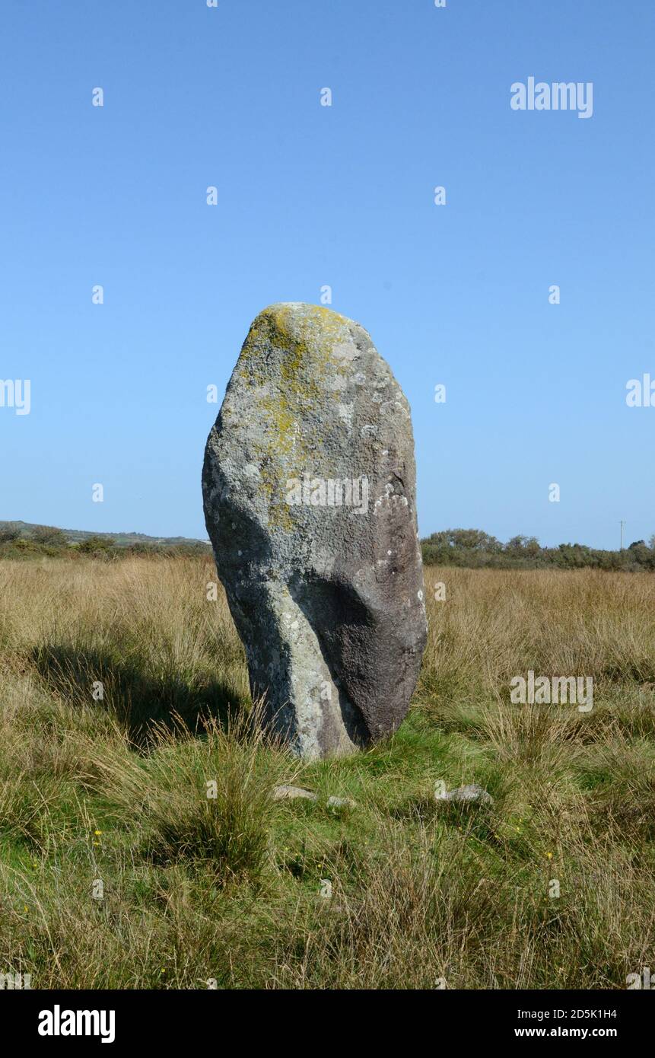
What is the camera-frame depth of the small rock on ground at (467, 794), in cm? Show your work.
Opposite edges: (434, 795), (492, 798)
Actual size across the line of sight ≈ 28.2 cm
Size in the image = √((492 - 434)² + (798 - 795)²) = 58 px
Focal length ≈ 860 px
Distance = focal length · actual size / size in the image = 860 · 28.2 / 58 = 418.1 cm
